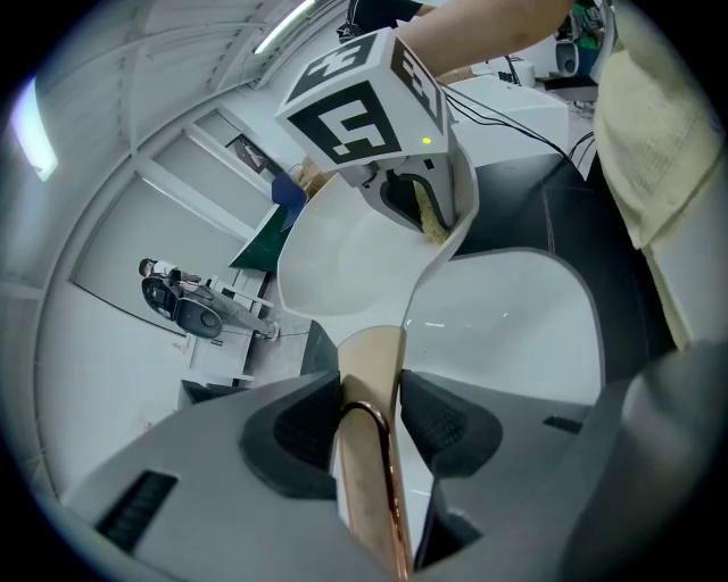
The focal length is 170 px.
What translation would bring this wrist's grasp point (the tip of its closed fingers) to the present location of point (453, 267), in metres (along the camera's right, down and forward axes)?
(0.102, -0.080, 0.095)

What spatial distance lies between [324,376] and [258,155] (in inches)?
169.50

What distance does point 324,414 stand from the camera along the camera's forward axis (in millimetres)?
76

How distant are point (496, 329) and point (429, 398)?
0.145 meters

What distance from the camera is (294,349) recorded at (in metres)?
1.561

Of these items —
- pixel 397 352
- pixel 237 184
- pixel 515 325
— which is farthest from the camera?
pixel 237 184

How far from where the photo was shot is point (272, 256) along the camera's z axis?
206.8cm

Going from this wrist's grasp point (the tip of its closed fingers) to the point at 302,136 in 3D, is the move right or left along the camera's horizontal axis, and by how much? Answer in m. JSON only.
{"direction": "left", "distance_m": 0.049}

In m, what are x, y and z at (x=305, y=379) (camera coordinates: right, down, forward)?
(-0.031, 0.045, 0.077)

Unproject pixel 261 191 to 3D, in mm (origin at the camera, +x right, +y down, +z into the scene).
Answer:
(-1835, -1689, 2470)

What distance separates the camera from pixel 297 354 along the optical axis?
4.961ft

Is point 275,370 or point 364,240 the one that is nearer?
point 364,240

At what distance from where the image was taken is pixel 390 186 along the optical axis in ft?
0.542

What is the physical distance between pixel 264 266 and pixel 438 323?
8.015 ft

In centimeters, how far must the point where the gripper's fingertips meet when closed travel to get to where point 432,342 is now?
10.9

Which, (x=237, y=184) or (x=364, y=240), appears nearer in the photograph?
(x=364, y=240)

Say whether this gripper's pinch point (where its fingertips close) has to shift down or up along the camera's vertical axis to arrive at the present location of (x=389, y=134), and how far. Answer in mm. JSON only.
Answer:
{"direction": "up", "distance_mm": 141}

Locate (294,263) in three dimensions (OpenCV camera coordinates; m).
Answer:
(-0.128, -0.045, 0.287)

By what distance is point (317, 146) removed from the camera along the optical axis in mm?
91

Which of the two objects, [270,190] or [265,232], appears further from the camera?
[270,190]

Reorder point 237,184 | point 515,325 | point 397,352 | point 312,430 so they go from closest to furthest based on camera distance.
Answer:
1. point 312,430
2. point 397,352
3. point 515,325
4. point 237,184

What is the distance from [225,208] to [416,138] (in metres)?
3.153

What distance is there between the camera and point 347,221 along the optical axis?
33.2 cm

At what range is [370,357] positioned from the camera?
0.102 meters

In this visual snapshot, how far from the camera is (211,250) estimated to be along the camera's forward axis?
6.345ft

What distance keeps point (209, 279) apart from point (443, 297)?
7.607ft

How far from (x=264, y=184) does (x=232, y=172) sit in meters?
0.589
